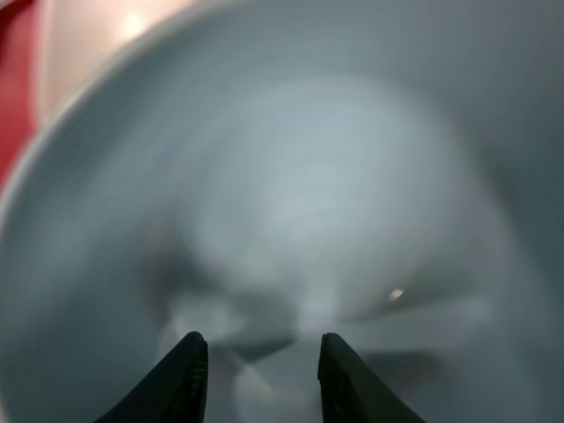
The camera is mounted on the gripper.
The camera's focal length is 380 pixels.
1. If I'm looking through this camera, how far away is the pale blue bowl at (x=361, y=176)?
[A] 10.2 cm
[B] 16.4 cm
[A] 10.2 cm
2. If I'm looking through this camera, how far away is the spot at pixel (x=376, y=153)?
[A] 19.3 cm
[B] 10.0 cm
[C] 5.2 cm
[B] 10.0 cm
3. If I'm looking through this camera, how far away is the spot at pixel (x=172, y=381)?
[A] 4.6 cm
[B] 6.6 cm
[B] 6.6 cm
4. If I'm looking through this camera, how far away is the spot at pixel (x=121, y=160)?
[A] 12.9 cm
[B] 9.2 cm
[B] 9.2 cm
5. If I'm looking through this camera, how far away is the spot at pixel (x=45, y=22)?
[A] 8.2 cm
[B] 4.8 cm
[C] 2.9 cm
[D] 1.7 cm
[A] 8.2 cm
6. If I'm looking through this camera, how far away is the spot at pixel (x=28, y=98)?
[A] 5.6 cm
[B] 13.9 cm
[C] 8.8 cm
[C] 8.8 cm
